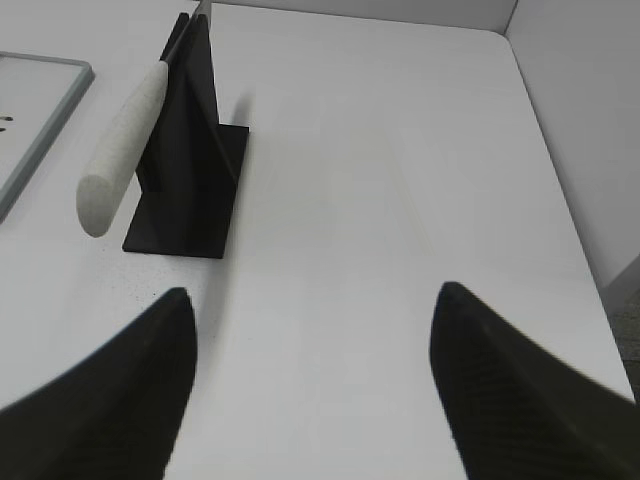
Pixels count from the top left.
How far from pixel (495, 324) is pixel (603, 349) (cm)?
33.4
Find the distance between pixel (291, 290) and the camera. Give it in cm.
37.9
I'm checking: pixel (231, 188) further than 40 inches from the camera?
no
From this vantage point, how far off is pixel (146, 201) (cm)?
33.9
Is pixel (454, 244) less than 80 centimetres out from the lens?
yes
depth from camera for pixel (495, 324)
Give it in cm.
9.7
